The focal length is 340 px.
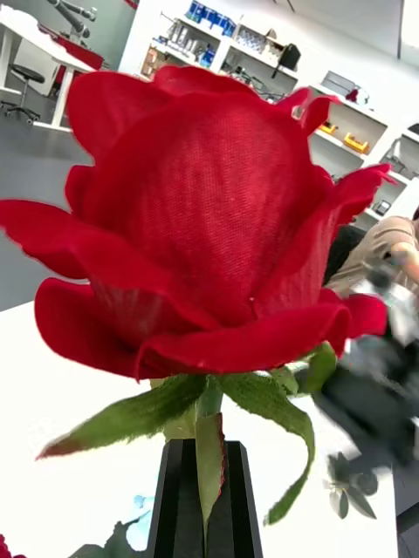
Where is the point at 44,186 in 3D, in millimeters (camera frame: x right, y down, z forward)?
(-1354, -779, 2837)

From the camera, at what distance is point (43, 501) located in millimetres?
377

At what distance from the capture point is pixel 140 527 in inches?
15.73

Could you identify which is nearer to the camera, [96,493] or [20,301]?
[96,493]

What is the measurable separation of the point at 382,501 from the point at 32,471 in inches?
23.20

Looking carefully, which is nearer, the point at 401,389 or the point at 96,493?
the point at 401,389

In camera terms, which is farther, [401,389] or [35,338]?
[35,338]

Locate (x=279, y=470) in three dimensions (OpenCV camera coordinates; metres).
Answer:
(0.120, 0.317, 0.562)

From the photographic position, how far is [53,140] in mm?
3834

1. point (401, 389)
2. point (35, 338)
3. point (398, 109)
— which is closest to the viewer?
point (401, 389)

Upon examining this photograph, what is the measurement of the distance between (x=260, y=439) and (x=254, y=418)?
0.135 feet

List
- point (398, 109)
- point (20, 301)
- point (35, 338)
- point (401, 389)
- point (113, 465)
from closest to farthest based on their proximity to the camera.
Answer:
1. point (401, 389)
2. point (113, 465)
3. point (35, 338)
4. point (20, 301)
5. point (398, 109)

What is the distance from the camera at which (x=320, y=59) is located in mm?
4901

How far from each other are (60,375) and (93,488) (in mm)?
176

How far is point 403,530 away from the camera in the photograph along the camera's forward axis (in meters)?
1.07

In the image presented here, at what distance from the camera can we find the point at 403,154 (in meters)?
4.87

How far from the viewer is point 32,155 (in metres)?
3.22

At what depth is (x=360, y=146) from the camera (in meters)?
5.00

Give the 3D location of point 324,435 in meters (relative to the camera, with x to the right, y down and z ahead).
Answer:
(0.235, 0.315, 0.684)

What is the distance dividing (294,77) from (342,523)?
5.75m

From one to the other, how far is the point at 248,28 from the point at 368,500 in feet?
19.90

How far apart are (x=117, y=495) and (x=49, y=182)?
300.0 centimetres

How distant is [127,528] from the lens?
1.290ft
